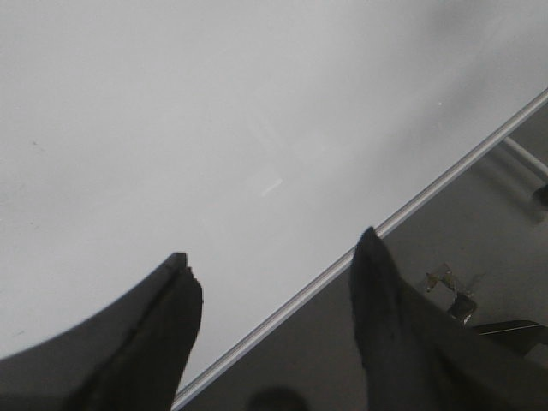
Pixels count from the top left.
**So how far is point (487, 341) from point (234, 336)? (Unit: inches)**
approx. 14.6 in

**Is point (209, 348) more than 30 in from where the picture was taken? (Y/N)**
N

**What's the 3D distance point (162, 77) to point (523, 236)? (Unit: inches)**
approx. 44.8 in

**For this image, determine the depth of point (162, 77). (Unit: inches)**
approx. 11.5 in

